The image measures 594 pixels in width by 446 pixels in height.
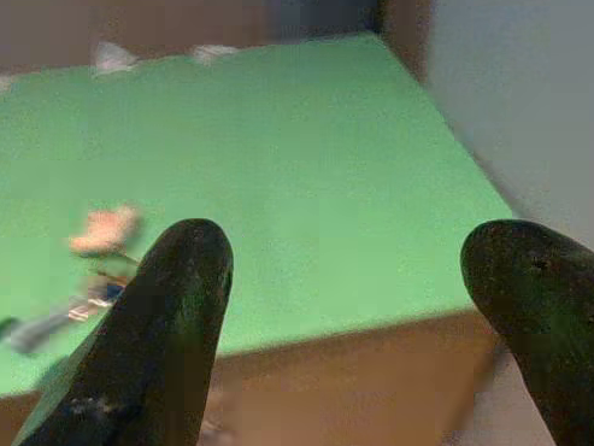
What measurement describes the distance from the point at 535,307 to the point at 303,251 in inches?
11.54

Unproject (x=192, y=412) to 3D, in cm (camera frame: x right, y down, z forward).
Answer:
(-1.6, 2.9, 7.6)

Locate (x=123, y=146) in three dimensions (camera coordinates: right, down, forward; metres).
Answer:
(-0.171, -0.076, 0.490)

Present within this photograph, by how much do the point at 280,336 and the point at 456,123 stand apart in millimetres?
288

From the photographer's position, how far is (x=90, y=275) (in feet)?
1.18

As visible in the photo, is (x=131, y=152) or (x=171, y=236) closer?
(x=171, y=236)

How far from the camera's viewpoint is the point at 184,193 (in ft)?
1.39

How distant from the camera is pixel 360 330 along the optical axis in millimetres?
328

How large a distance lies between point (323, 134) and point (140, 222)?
19.5 cm

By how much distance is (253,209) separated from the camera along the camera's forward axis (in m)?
0.41

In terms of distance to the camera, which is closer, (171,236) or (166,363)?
(166,363)

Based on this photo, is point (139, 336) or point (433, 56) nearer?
point (139, 336)

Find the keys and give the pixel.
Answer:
(115, 288)

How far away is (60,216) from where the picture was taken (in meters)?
0.41

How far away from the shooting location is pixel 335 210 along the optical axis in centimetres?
39.9

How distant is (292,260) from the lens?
363 millimetres

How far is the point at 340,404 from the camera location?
406 mm
